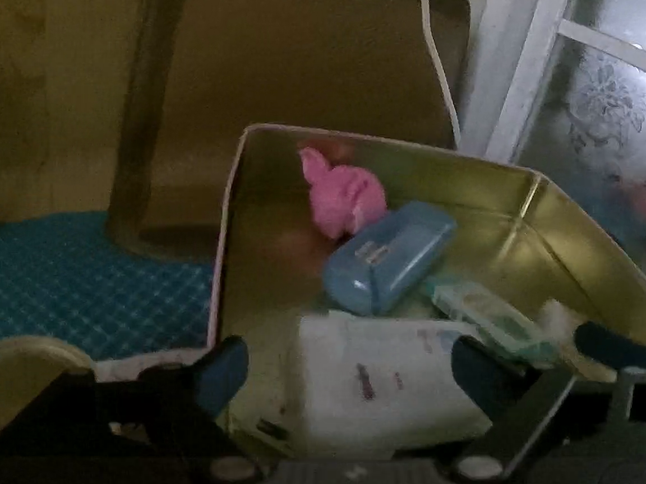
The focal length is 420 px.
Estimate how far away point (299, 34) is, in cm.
32.9
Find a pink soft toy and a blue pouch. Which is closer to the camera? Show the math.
Pink soft toy: pixel (342, 198), depth ≈ 30.1 cm
Blue pouch: pixel (388, 256), depth ≈ 27.2 cm
Depths: 27.2 < 30.1
Answer: blue pouch
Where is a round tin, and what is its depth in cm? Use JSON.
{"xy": [9, 387], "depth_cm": 11.1}
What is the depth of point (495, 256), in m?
0.355
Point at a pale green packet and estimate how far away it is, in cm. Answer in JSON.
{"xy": [486, 314], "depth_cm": 25.5}
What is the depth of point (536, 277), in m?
0.339
